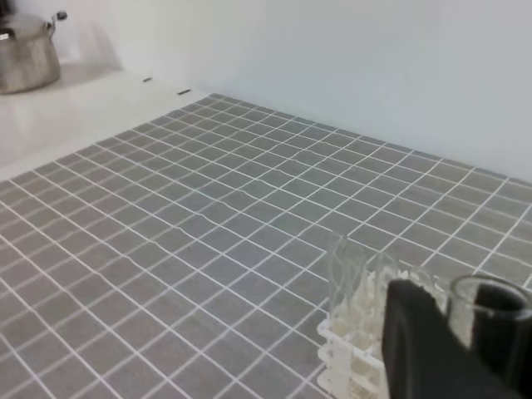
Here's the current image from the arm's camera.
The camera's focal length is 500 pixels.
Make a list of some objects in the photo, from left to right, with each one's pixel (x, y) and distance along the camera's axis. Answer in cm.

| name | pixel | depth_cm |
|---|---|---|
| metal pot | [29, 61] | 117.6 |
| white dish rack | [351, 352] | 38.6 |

